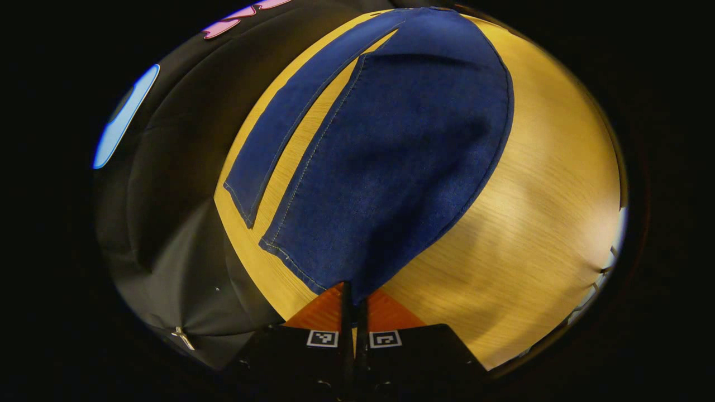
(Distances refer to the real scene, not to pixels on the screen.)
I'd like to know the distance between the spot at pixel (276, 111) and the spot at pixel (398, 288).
39.7 centimetres
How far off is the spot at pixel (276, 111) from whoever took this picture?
29.6 centimetres
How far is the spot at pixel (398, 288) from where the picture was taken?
14.1 centimetres
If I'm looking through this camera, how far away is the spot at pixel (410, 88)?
15.1 centimetres
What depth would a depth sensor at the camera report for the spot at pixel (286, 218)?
22.7 centimetres
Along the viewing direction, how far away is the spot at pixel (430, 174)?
13.5 centimetres
